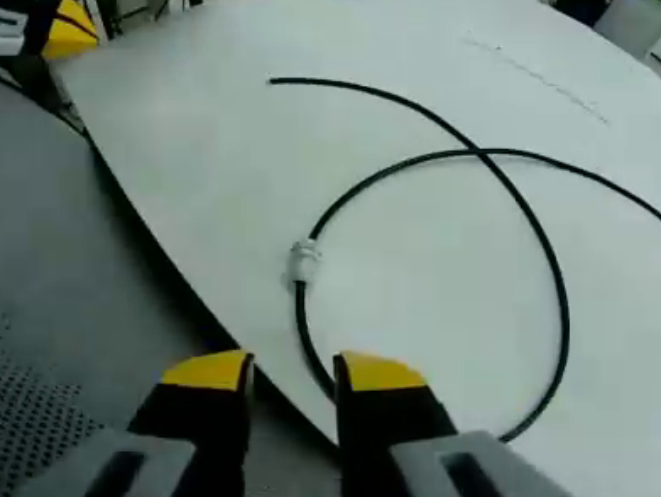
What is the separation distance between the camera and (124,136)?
13.77 inches

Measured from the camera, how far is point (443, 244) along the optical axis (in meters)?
0.286

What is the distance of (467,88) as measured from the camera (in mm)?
434

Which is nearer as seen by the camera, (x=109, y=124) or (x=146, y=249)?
(x=146, y=249)

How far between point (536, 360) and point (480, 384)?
5.2 centimetres

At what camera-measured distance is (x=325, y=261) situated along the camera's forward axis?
273 mm

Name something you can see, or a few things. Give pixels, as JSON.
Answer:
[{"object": "small grey cable gland", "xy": [303, 261]}]

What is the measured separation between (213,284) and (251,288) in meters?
0.029

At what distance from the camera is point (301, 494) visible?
0.172 meters

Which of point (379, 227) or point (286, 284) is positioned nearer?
point (286, 284)

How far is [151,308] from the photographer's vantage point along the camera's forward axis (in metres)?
0.241

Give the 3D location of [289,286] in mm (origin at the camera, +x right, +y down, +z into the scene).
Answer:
(-29, 28, 259)

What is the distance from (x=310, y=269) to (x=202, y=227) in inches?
3.91

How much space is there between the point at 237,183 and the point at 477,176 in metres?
0.235

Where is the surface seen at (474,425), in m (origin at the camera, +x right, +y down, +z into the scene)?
(0.097, 0.120, 0.204)

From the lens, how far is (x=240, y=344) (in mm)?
232

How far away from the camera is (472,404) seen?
8.36 inches

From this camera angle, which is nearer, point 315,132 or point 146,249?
point 146,249
